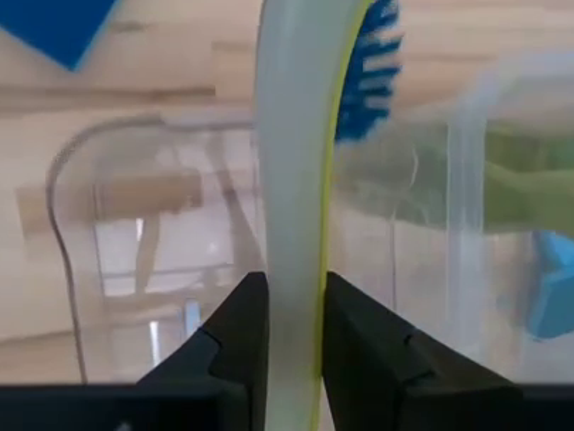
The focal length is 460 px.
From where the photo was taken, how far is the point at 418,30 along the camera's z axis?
0.341m

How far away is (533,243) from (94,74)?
375 mm

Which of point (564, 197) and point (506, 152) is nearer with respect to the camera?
point (564, 197)

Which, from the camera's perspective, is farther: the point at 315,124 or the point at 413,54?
the point at 413,54

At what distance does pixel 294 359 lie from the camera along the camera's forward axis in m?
0.096

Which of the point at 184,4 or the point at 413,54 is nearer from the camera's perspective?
the point at 184,4

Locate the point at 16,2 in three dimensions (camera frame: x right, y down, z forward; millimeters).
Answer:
(-147, -116, 237)

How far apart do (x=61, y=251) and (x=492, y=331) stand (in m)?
0.356

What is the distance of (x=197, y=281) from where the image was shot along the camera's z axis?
0.310 meters

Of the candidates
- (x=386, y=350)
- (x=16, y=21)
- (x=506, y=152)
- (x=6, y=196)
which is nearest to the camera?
(x=386, y=350)

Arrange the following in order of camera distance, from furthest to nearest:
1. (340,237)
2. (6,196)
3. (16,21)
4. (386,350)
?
1. (340,237)
2. (6,196)
3. (16,21)
4. (386,350)

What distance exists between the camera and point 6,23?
23.7 cm

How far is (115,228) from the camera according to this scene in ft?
0.935

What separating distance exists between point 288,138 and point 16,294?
257 millimetres

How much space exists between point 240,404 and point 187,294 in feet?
0.867

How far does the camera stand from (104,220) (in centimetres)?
28.2

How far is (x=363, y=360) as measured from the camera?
7.2cm

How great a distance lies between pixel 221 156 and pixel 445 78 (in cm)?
18.3

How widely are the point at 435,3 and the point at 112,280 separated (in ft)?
0.986

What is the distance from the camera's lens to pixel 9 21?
23.7 cm

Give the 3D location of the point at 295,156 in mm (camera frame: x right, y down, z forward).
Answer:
(1, -11, 84)

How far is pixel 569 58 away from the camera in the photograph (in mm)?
396

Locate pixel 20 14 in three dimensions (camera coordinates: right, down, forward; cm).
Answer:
(-14.6, -11.0, 23.9)
